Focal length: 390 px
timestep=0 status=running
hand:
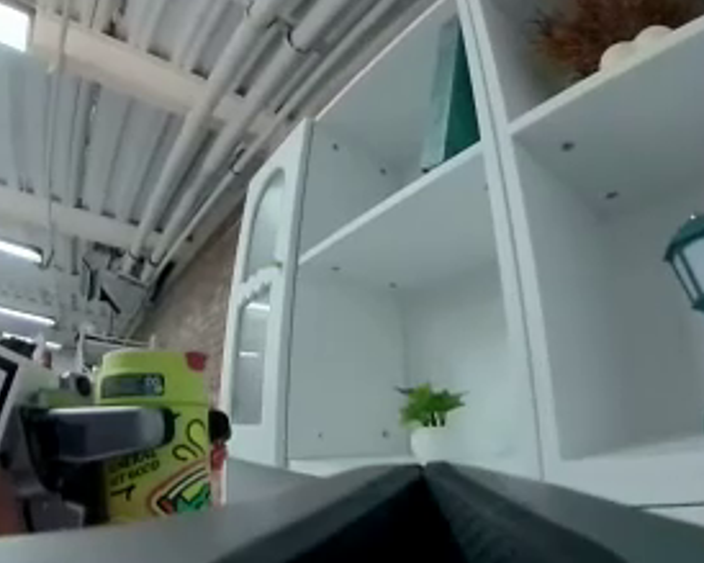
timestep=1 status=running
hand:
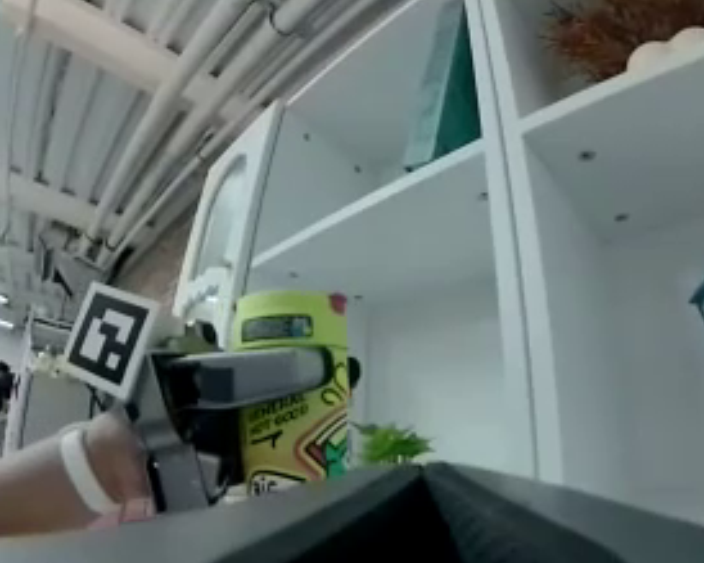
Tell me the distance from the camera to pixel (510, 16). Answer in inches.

14.3

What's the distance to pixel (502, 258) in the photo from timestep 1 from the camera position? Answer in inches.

10.0

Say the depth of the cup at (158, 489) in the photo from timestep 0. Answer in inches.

9.1

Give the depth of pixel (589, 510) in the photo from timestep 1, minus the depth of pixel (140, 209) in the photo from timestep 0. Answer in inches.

-123.1

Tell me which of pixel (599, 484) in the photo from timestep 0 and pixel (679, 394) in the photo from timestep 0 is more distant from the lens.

pixel (679, 394) in the photo from timestep 0

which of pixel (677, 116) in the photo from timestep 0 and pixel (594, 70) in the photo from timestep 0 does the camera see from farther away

pixel (594, 70) in the photo from timestep 0

